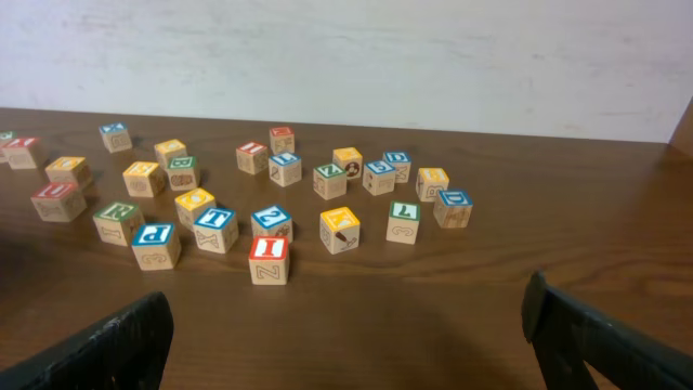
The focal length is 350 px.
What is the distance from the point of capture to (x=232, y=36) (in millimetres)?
536

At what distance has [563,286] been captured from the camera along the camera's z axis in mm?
315

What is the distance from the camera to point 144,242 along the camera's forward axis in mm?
299

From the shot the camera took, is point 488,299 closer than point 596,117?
Yes

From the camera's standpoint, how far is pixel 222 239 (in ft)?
1.057

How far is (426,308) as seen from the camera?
0.951 feet

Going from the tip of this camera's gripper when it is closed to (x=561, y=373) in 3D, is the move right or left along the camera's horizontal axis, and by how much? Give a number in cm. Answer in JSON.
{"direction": "right", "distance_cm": 5.2}

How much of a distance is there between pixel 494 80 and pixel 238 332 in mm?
519

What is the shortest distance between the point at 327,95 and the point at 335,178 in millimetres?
227

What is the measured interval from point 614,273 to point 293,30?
503 millimetres

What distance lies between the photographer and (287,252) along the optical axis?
29.6cm

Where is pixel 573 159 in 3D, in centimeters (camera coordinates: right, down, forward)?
(35.3, -5.2, 53.5)

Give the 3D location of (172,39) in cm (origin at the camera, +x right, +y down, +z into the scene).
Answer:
(-26.4, -23.9, 54.0)

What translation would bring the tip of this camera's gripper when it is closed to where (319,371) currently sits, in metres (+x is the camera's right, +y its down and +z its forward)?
(-0.016, 0.088, 0.147)

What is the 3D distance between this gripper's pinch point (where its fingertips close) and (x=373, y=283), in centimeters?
22.2

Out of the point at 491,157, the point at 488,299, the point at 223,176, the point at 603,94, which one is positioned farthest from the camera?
the point at 603,94

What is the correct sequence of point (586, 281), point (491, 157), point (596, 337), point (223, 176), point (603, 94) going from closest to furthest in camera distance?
point (596, 337) < point (586, 281) < point (223, 176) < point (491, 157) < point (603, 94)

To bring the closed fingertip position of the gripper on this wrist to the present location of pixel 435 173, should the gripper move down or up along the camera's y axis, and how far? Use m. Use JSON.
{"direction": "up", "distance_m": 0.058}

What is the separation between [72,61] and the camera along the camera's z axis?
56.3 centimetres

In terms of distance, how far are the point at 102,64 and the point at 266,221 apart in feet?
1.517

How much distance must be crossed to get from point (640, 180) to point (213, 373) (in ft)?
1.905

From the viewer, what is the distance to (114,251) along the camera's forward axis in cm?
33.0

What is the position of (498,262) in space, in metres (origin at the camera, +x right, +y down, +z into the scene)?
(0.150, 0.067, 0.338)

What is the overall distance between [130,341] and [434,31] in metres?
0.555

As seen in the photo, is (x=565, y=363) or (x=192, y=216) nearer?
(x=565, y=363)

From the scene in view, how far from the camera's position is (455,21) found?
20.27 inches

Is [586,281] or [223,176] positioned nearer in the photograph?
[586,281]
